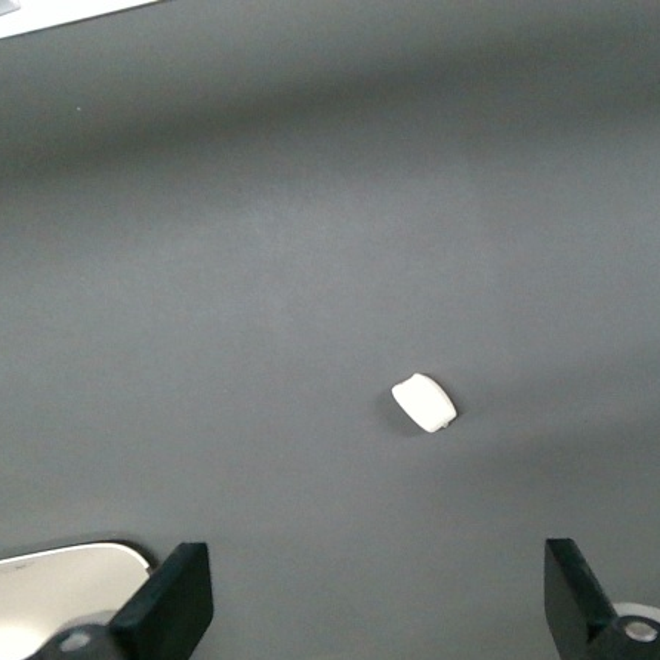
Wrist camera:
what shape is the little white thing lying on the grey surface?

a stubby rounded block

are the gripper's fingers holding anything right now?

no, nothing's held

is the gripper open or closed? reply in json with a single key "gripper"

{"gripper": "open"}

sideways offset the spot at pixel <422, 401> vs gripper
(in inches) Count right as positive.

0.6

